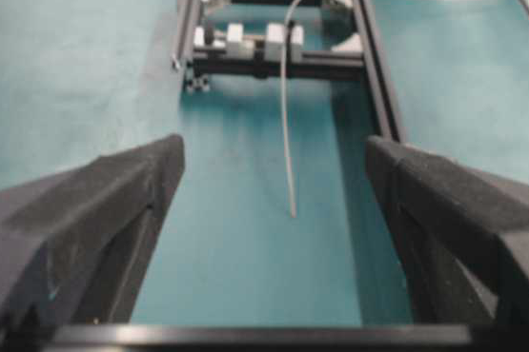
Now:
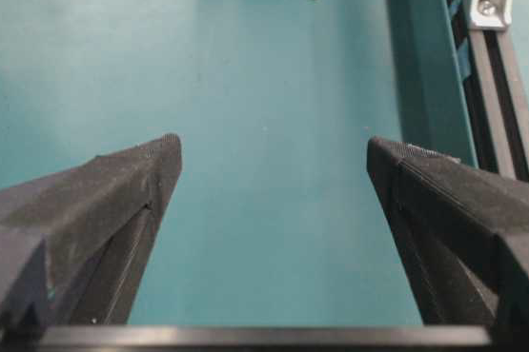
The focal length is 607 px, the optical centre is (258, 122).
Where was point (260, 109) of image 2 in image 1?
[250, 306]
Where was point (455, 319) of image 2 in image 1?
on the gripper
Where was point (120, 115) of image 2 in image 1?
[141, 311]
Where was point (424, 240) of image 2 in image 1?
on the gripper
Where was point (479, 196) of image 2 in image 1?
on the gripper
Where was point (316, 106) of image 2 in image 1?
[294, 303]
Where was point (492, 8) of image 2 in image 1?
hidden
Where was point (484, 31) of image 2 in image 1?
hidden
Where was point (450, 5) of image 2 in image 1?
hidden
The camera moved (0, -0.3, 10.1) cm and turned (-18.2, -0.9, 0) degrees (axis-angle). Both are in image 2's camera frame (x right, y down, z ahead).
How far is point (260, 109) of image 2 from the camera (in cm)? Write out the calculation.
In image 1: (250, 306)
Lens distortion: small
Without the rotation = (250, 306) rotated by (18.2, 0.9, 0) degrees = (260, 108)
Shift in y = 108 - 109 = -1 px, too small to triangulate
Depth by eye ≈ 30.0 cm
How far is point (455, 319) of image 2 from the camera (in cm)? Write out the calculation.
In image 1: it moves with the camera, so can't triangulate
Depth by eye ≈ 12.1 cm
